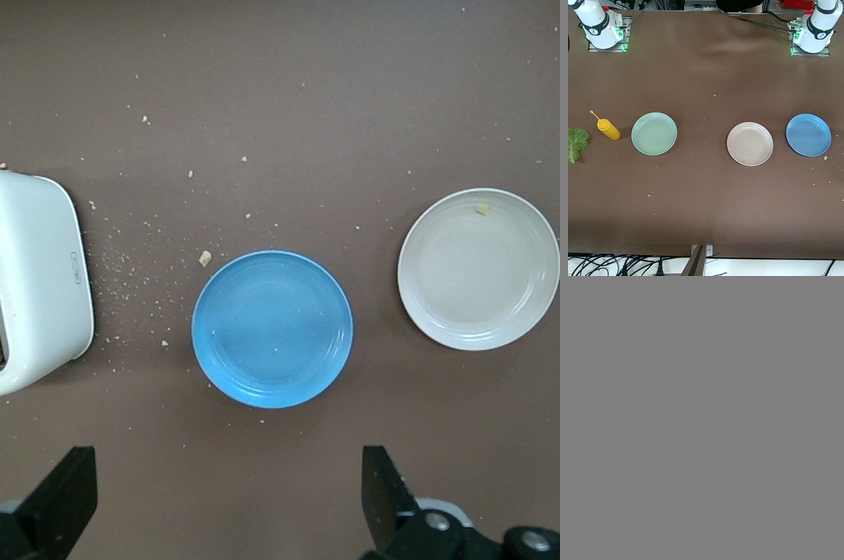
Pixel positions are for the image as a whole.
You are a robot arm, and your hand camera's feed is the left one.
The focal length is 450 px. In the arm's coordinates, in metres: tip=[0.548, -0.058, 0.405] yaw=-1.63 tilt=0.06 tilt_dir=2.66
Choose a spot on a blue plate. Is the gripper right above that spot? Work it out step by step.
Blue plate: pixel (272, 329)
Spot straight below the gripper: (259, 288)
Offset right in the image ≈ 0.015 m
Offset up in the image ≈ -0.052 m
Image right, in the arm's axes = (cos(yaw), sin(yaw)) = (cos(-1.63), sin(-1.63)) = (-0.059, -0.998)
Image up, in the arm's axes = (-sin(yaw), cos(yaw)) = (0.998, -0.059)
Move = offset right × image right + offset up × image up = 0.015 × (-0.059, -0.998) + (-0.052) × (0.998, -0.059) = (-0.053, -0.012) m
Goal = tip + move = (0.548, -0.058) + (-0.053, -0.012) = (0.495, -0.070) m
Distance to move = √((-0.053)² + (-0.012)²) = 0.054 m
Lined up (within 0.02 m)? 0.054 ≥ 0.02, so no
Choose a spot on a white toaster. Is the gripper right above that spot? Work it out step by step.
White toaster: pixel (41, 269)
Spot straight below the gripper: (259, 288)
Offset right in the image ≈ -0.215 m
Offset up in the image ≈ 0.041 m
Image right, in the arm's axes = (cos(yaw), sin(yaw)) = (cos(-1.63), sin(-1.63)) = (-0.059, -0.998)
Image up, in the arm's axes = (-sin(yaw), cos(yaw)) = (0.998, -0.059)
Move = offset right × image right + offset up × image up = -0.215 × (-0.059, -0.998) + 0.041 × (0.998, -0.059) = (0.054, 0.212) m
Goal = tip + move = (0.548, -0.058) + (0.054, 0.212) = (0.602, 0.154) m
Distance to move = √(0.054² + 0.212²) = 0.219 m
Lined up (within 0.02 m)? 0.219 ≥ 0.02, so no
